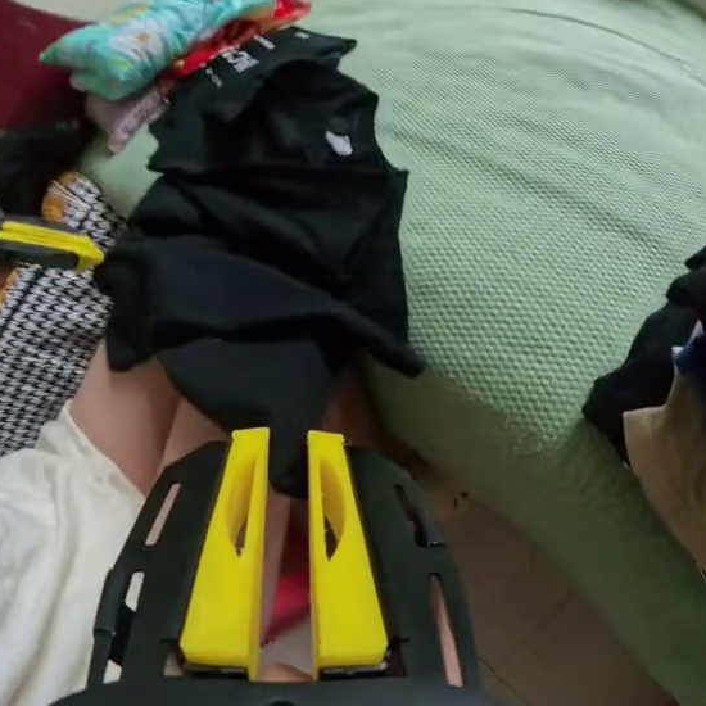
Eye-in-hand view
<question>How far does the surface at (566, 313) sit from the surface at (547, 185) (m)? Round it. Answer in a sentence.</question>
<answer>Measured in 3D, the distance from the surface at (547, 185) to the surface at (566, 313) is 0.15 meters.</answer>
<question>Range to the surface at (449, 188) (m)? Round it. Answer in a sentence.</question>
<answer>The camera sees the surface at (449, 188) at a depth of 0.36 meters.</answer>
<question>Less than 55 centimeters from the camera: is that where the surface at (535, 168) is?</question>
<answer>yep</answer>
